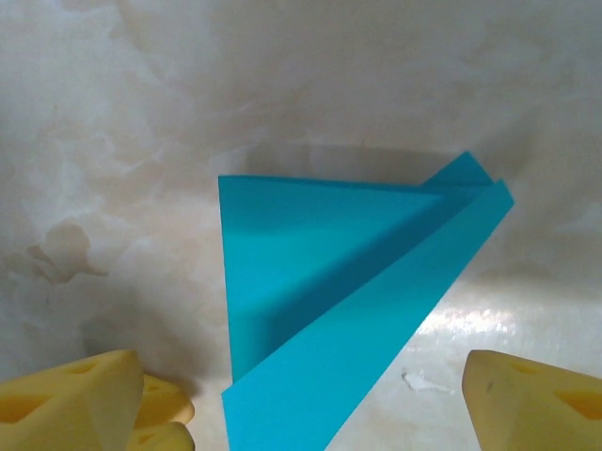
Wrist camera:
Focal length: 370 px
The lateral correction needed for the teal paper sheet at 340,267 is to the right.
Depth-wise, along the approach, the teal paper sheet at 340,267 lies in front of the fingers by 2.9 centimeters.
